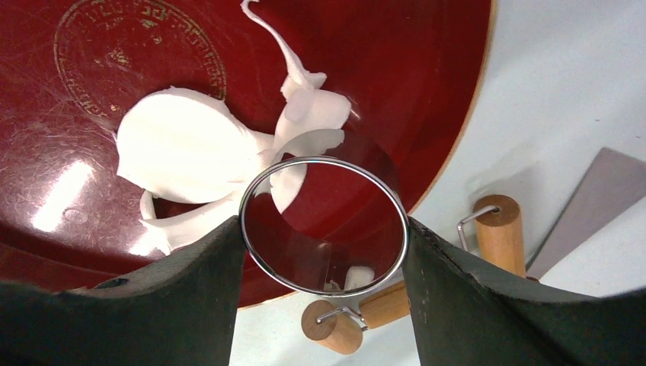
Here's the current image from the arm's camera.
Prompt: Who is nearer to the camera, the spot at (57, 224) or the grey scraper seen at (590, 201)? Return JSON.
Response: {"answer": "spot at (57, 224)"}

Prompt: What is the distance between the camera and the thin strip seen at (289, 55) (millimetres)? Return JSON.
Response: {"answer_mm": 147}

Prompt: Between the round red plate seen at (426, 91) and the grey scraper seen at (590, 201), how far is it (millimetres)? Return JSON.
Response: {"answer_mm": 181}

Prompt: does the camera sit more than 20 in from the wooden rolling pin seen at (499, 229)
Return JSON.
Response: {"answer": false}

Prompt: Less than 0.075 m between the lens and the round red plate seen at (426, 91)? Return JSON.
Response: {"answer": false}

